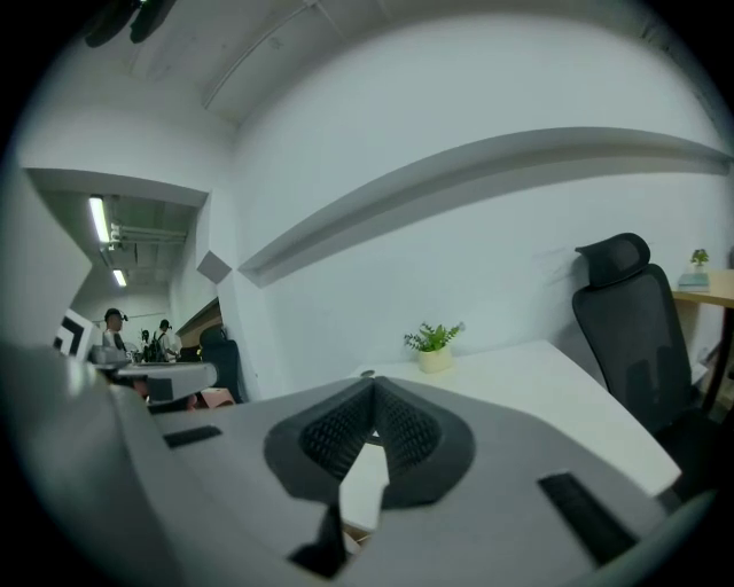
Camera-to-pixel column 491, row 253 range? Give it in millimetres.
Answer: 570 mm
What distance separates pixel column 342, row 275 from the camera? Give it in millimetres.
Answer: 839 mm
Which of pixel column 224, row 186 and pixel column 523, row 286 is at the front, depth-wise?
Answer: Pixel column 523, row 286
Figure out whether pixel column 273, row 314 or pixel column 391, row 164 is nearer the camera.
Answer: Pixel column 391, row 164
